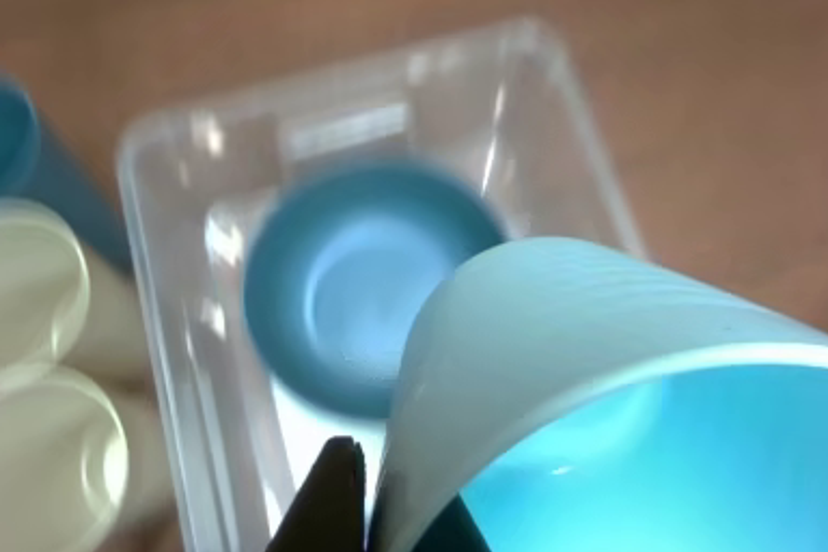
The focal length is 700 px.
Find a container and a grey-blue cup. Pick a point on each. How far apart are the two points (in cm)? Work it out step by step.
Container: pixel (464, 102), depth ≈ 46.5 cm
Grey-blue cup: pixel (369, 233), depth ≈ 48.7 cm
Gap in the image plane ≈ 10.8 cm
Depth gap = 48.7 - 46.5 = 2.2 cm
Total distance = √(gap in the image plane² + depth gap²) = √(10.8² + 2.2²) = 11.0 cm
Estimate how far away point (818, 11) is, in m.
0.59
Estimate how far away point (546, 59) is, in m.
0.43
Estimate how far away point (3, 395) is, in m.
0.34
